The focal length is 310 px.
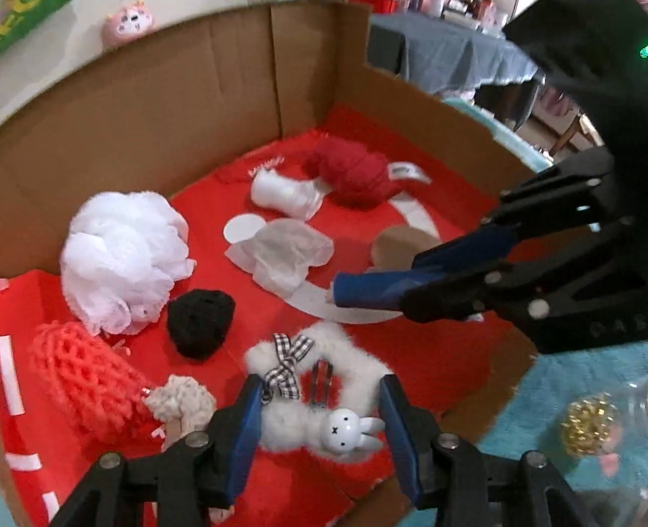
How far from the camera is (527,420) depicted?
0.146 metres

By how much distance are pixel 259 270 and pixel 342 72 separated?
0.680 ft

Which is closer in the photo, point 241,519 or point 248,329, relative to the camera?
point 241,519

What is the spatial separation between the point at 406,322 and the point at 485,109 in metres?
1.714

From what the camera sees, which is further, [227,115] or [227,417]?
[227,115]

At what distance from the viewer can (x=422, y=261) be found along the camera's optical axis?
153 mm

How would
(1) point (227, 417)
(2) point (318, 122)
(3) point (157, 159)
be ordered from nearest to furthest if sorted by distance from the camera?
1. (1) point (227, 417)
2. (3) point (157, 159)
3. (2) point (318, 122)

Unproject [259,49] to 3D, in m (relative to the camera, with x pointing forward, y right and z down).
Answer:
(0.194, -0.049, -0.169)

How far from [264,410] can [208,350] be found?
0.220 ft

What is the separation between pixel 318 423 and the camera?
0.314 feet

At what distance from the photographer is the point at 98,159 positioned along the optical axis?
0.166 metres

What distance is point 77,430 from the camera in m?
0.113

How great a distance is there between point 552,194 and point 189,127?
239mm

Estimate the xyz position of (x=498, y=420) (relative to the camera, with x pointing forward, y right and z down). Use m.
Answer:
(0.147, 0.108, 0.092)

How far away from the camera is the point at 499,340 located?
169 millimetres

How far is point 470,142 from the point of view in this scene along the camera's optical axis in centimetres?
19.7

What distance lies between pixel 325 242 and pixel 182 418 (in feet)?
0.421

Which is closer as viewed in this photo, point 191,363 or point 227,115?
point 191,363

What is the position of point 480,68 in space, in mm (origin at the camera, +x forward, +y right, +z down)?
(745, 491, -641)

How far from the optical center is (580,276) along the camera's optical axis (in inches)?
3.00

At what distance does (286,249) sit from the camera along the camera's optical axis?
186mm

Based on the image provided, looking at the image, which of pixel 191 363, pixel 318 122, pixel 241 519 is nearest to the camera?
pixel 241 519

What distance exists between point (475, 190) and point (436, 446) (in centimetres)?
20.3
